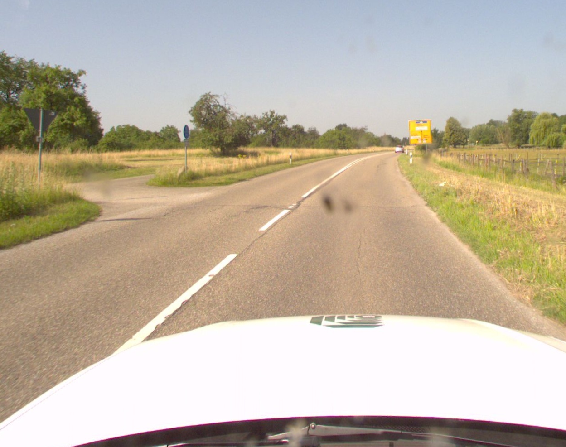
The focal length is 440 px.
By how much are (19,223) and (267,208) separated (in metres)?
5.21

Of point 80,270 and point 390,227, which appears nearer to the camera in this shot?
point 80,270

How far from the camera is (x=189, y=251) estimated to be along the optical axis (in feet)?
22.6

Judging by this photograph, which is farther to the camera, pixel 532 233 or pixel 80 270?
pixel 532 233

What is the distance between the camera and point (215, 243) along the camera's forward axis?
7475 millimetres

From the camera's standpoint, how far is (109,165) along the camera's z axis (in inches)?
1065

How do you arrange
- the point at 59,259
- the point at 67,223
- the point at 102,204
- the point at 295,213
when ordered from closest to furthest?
the point at 59,259, the point at 67,223, the point at 295,213, the point at 102,204

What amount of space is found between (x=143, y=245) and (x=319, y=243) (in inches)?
112

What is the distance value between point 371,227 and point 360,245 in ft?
5.35

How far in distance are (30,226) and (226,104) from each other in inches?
1693

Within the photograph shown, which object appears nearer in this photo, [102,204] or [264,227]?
[264,227]

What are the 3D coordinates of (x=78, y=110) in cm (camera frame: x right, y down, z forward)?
(-1627, -911, 3687)

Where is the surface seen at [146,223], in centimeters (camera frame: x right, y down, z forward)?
(-280, -5, 978)

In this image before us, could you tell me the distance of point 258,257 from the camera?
6.54 m

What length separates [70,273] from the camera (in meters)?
6.08

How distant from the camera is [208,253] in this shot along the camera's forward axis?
686 centimetres

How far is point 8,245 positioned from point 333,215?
6012 millimetres

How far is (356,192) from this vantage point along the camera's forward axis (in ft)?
50.0

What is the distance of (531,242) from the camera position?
6.22m

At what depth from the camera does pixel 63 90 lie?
3827 cm

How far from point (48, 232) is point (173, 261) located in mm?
3584

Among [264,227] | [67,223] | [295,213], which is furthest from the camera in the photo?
[295,213]

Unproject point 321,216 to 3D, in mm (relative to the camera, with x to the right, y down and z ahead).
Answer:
(915, -178, 10055)
